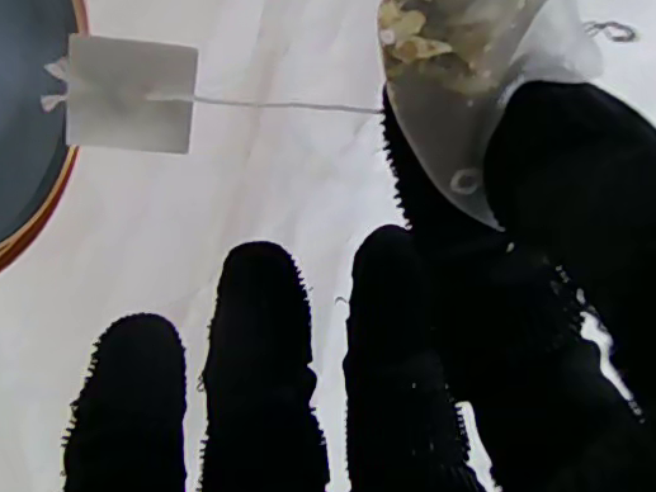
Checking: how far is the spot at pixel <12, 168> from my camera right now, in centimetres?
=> 18.5
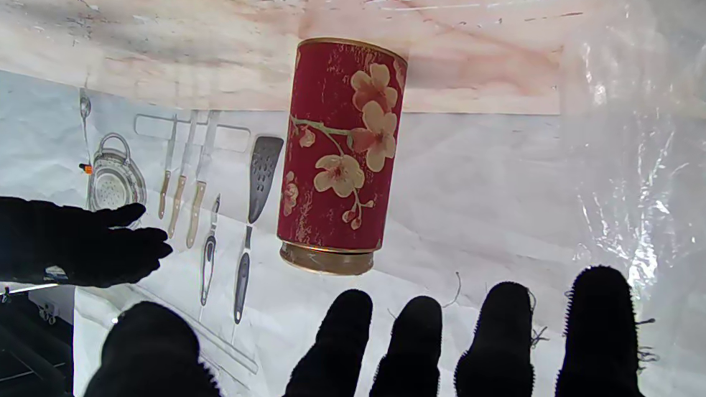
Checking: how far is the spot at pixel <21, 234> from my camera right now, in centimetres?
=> 35.9
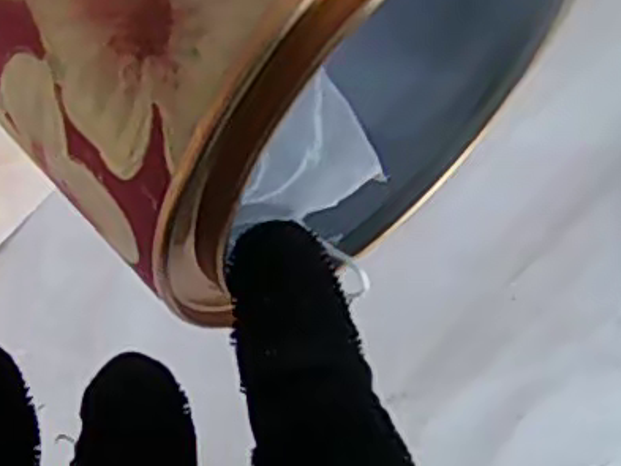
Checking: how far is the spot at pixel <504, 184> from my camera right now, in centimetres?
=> 37.1
